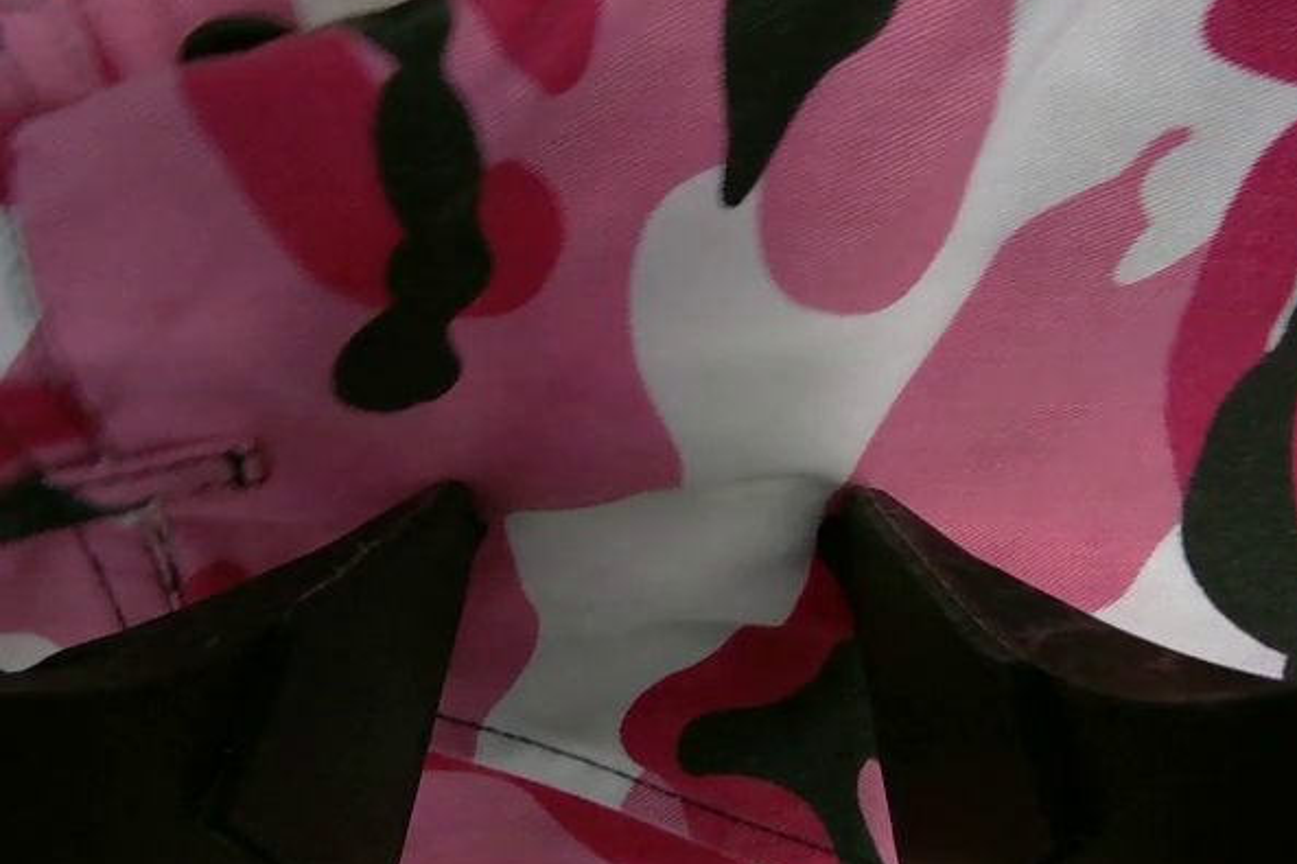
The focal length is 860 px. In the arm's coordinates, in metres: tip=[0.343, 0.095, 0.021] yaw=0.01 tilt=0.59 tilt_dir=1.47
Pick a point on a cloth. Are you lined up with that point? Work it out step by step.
Cloth: at (950, 193)
Where the gripper would land: (652, 507)
Gap right in the image ≈ 0.044 m
Gap up in the image ≈ 0.054 m
Image right, in the arm's axes = (cos(yaw), sin(yaw)) = (cos(0.01), sin(0.01)) = (1.000, 0.010)
Image up, in the arm's axes = (-sin(yaw), cos(yaw)) = (-0.010, 1.000)
Move = gap right × image right + gap up × image up = 0.044 × (1.000, 0.010) + 0.054 × (-0.010, 1.000) = (0.043, 0.054) m
New position = tip + move = (0.343, 0.095) + (0.043, 0.054) = (0.386, 0.149) m
Distance to move = √(0.043² + 0.054²) = 0.069 m
Lined up (within 0.02 m)? 0.069 ≥ 0.02, so no
